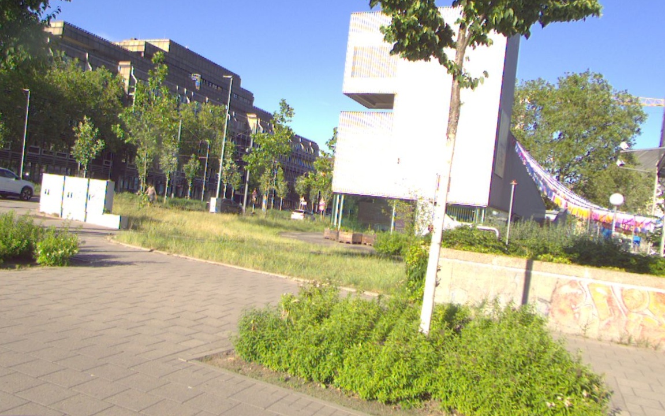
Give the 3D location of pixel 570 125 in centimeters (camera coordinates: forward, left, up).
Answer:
(6836, -2698, 913)

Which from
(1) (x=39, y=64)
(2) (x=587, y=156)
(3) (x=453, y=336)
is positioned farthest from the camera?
(2) (x=587, y=156)

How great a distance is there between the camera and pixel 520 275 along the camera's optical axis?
8.66 meters

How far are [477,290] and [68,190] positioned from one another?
49.6ft

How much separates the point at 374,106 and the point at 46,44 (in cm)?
3190

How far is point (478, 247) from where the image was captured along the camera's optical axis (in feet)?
34.4

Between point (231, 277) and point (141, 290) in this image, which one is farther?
point (231, 277)

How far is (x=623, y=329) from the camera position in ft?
26.6

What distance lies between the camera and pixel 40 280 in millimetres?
7146

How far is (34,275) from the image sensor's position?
24.4ft

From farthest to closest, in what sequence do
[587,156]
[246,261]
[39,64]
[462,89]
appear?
[587,156] > [246,261] > [39,64] > [462,89]

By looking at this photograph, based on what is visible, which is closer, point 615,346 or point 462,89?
point 462,89

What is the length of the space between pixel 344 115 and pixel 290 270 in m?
26.4

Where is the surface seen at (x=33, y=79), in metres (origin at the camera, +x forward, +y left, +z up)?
(8.69, 4.77, 1.97)

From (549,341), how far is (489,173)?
28.0 metres

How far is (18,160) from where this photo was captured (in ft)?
243

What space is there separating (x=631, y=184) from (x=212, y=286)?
259 feet

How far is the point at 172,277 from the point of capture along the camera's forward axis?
8.59 meters

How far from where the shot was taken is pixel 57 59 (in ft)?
29.7

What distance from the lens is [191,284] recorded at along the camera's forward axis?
324 inches

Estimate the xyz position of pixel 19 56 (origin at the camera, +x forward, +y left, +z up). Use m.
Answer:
(8.48, 4.88, 2.27)

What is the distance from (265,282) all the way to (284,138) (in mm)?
28385

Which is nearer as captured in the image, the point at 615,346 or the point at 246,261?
the point at 615,346
